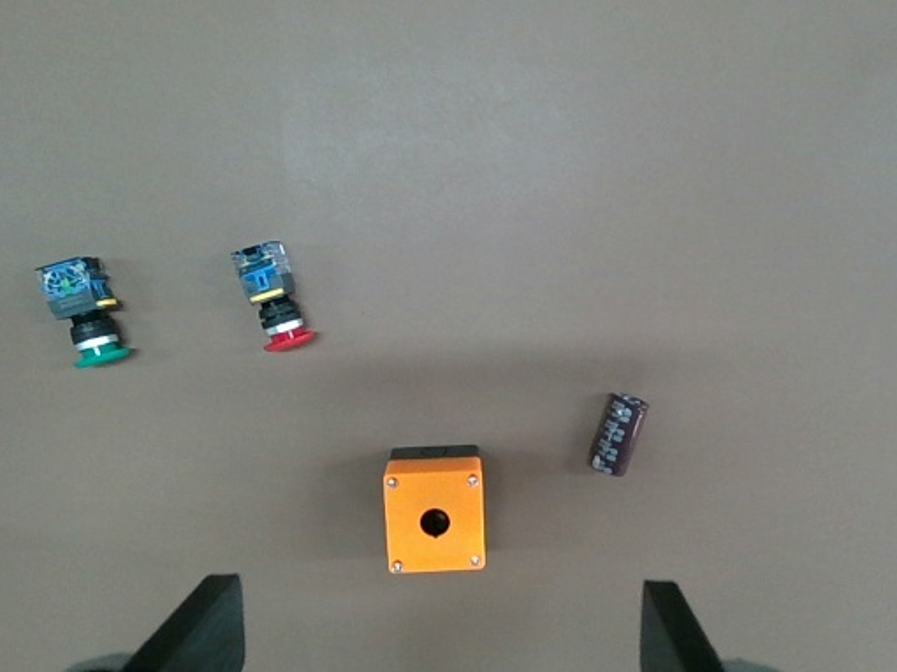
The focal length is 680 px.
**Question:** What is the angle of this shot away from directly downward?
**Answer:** 9°.

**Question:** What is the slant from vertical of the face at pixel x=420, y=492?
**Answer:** 87°.

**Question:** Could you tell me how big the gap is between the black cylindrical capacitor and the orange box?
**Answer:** 0.092 m.

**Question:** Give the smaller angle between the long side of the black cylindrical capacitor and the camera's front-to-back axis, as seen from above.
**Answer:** 14°.

